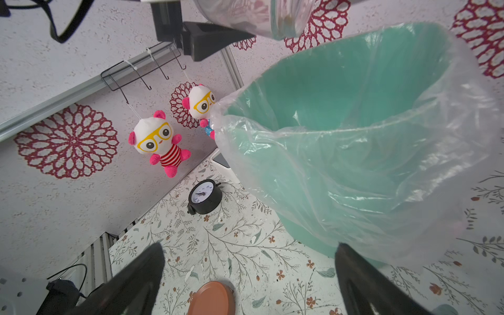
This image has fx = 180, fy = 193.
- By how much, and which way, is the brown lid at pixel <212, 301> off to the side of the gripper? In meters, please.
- 0.066 m left
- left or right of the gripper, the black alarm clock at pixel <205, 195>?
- Left
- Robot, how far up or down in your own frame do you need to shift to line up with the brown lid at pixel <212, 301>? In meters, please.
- 0.261 m down
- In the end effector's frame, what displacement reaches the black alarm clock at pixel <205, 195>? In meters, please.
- 0.127 m left, 0.225 m down, 0.327 m forward
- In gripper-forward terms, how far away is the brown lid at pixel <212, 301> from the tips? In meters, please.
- 0.104 m
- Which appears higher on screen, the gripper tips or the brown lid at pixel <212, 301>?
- The gripper tips
